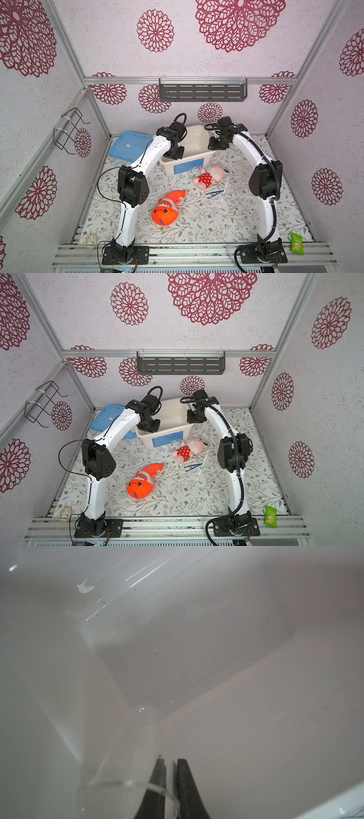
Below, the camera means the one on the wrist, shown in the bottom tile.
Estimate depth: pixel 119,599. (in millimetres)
210mm

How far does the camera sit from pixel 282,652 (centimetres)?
23.2cm

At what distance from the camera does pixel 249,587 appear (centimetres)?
22.1cm

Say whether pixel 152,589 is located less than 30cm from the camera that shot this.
Yes

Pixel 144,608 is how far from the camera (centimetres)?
21.7cm

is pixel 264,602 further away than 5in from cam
Yes

